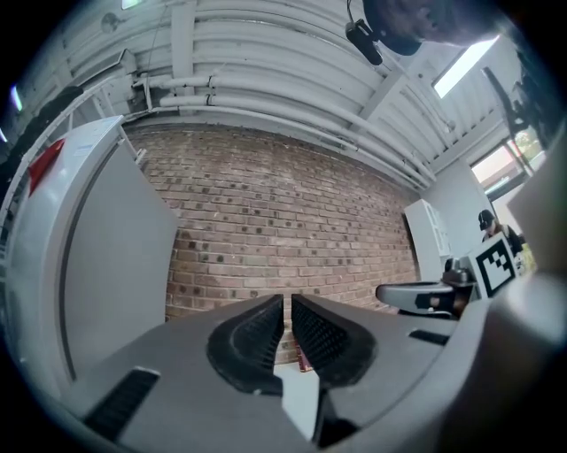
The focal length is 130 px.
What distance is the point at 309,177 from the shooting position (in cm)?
106.3

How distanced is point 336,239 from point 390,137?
1.419m

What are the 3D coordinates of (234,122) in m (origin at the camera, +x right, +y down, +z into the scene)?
(-0.497, -1.037, 1.067)

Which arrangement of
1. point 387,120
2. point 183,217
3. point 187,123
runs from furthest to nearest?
point 387,120 > point 187,123 > point 183,217

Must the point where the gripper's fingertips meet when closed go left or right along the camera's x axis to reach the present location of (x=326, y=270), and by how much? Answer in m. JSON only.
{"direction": "right", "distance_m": 0.256}

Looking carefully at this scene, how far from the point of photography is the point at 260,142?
3.478 feet

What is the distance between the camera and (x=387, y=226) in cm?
116.8

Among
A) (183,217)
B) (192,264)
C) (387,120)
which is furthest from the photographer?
(387,120)

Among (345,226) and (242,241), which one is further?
(345,226)

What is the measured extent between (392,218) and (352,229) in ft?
2.392

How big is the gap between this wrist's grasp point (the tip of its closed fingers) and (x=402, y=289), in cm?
14.9

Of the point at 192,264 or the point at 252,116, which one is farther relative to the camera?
the point at 252,116

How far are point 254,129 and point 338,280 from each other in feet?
4.901

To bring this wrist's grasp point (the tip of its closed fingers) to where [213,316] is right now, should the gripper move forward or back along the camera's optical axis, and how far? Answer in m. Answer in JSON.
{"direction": "back", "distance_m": 0.045}

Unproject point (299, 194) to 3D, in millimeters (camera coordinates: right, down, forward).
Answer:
(110, -247, 964)

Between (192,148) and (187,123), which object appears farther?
(187,123)

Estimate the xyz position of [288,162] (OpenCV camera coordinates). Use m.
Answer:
(0.029, -0.553, 1.060)

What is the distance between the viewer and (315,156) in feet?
3.982

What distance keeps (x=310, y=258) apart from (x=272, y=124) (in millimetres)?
1316

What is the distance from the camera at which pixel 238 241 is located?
2.354ft

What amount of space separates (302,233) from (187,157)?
102.4 centimetres

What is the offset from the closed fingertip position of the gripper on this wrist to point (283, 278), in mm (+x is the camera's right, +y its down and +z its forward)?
(-18, 230, 604)

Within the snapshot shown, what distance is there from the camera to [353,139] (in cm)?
117.5

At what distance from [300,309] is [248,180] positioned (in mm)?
918

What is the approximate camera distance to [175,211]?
2.169 ft

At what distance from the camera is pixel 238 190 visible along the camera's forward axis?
82.9 centimetres

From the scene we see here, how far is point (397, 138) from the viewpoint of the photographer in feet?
4.545
